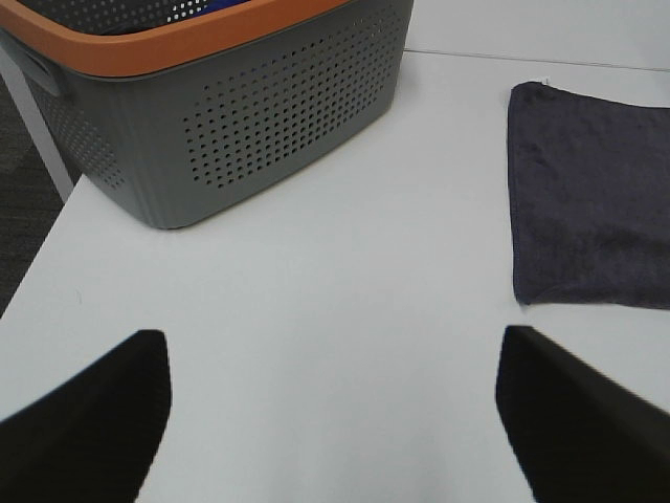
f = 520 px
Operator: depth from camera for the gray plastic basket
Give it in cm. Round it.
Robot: 40
